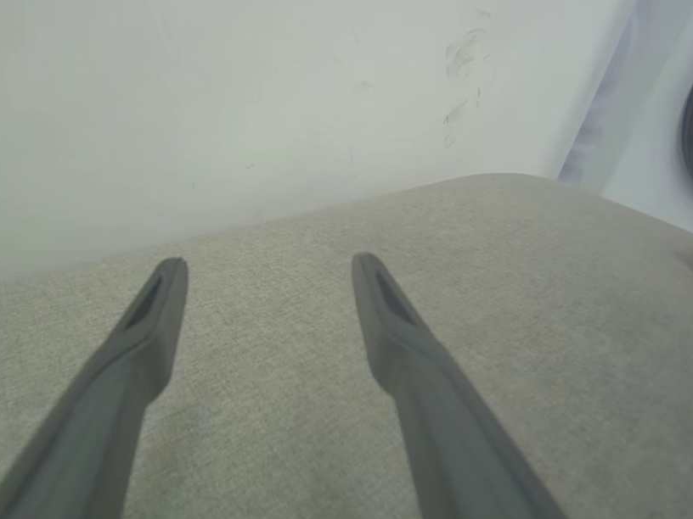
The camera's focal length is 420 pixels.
Please determine whether the white wall at (88, 72) is closer to the camera than the spot at (566, 338). Write 1 for yes and 0 for no. Answer: 0
Tell me the distance from the camera to the spot at (253, 120). Measure in mm. Answer: 455 millimetres.
Is it the case that the spot at (611, 386) is closer to the camera than the spot at (37, 392)? Write 1 for yes and 0 for no. Answer: 0
